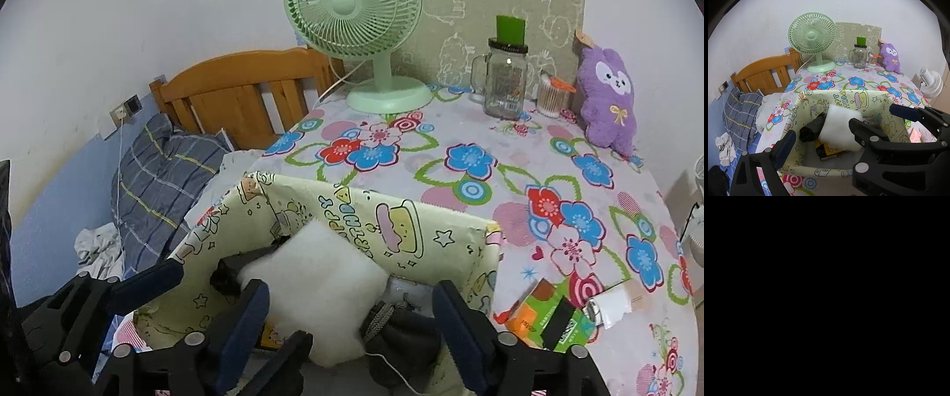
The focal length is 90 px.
distance from the spot at pixel (906, 79) to the yellow cartoon-print fabric box at (859, 96) ... 48.0 cm
the yellow cartoon-print fabric box at (859, 96) z distance from camera ... 18.7 cm
3D distance between the spot at pixel (775, 73) and the spot at pixel (753, 131) ... 50.8 cm
